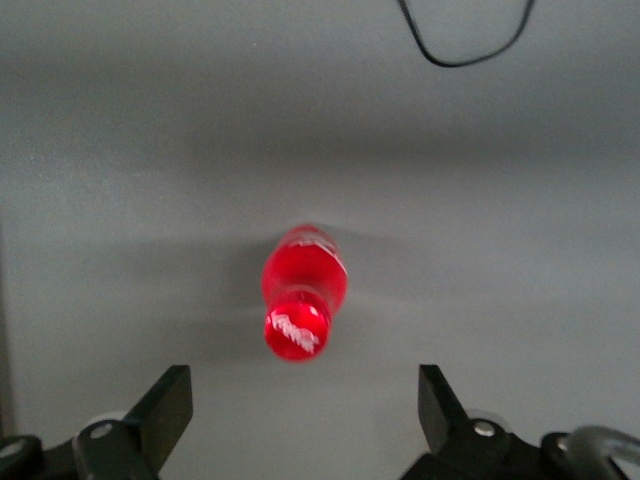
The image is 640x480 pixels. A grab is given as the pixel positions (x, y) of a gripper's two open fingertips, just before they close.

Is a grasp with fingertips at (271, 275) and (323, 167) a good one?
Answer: No

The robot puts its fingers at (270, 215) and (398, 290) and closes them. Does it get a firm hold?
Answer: No

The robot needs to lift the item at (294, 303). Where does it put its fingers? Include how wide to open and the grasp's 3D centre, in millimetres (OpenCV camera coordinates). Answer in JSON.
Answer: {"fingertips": [[249, 305], [347, 315]], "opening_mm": 53, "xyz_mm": [-14, 38, 207]}

